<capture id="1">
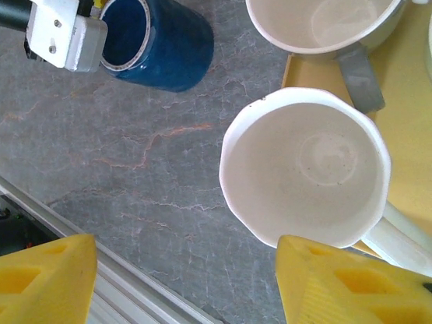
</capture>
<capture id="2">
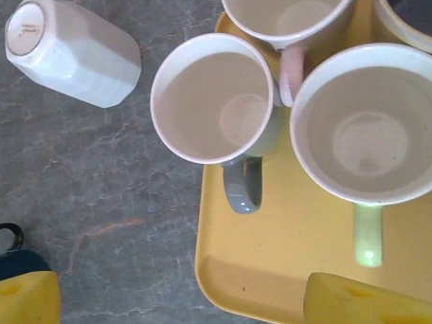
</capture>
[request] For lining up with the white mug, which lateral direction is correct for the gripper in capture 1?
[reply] right
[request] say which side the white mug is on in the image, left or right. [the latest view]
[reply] left
